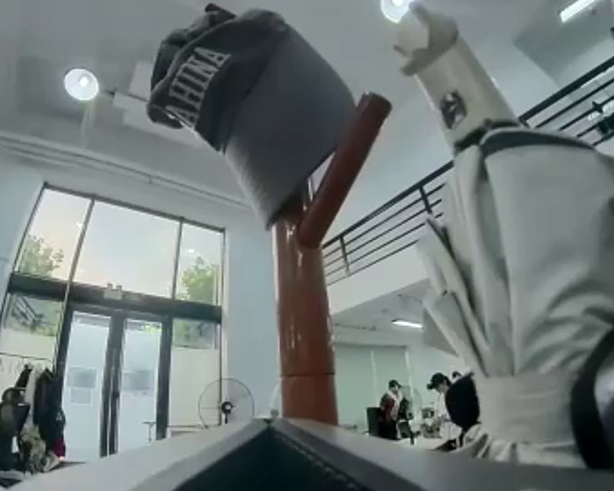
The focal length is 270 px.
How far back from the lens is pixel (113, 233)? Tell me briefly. 11.6 ft, roughly.
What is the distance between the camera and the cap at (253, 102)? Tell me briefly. Roughly 0.6 ft.
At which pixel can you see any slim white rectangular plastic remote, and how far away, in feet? I don't see any slim white rectangular plastic remote in this image.
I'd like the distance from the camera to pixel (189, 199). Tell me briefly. Close to 15.0 ft.
